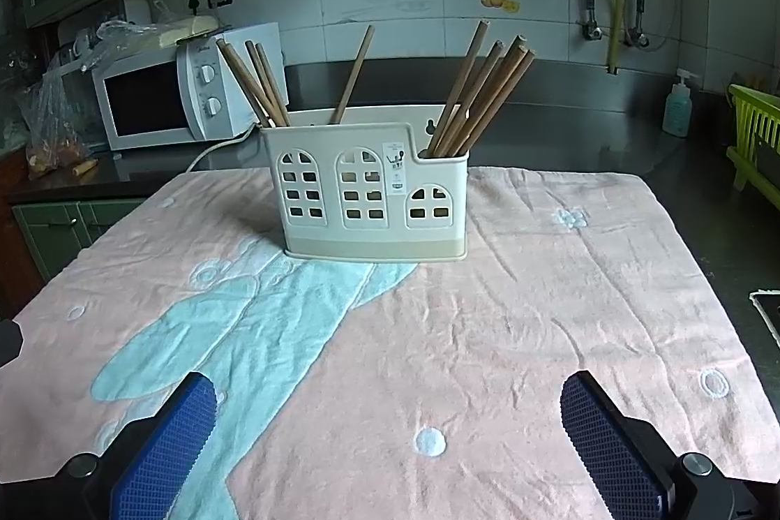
Question: Please work out how wide the cream plastic utensil holder is. (Unit: cm) Digits only.
Answer: 18.7

Question: How much distance lies between the white microwave @ (x=178, y=94) and the cream plastic utensil holder @ (x=357, y=195), point to point? (Unit: cm) Digits only.
Answer: 70.7

Question: Looking at this photo, what's the depth of the cream plastic utensil holder? (Unit: cm) Digits only.
Answer: 40.2

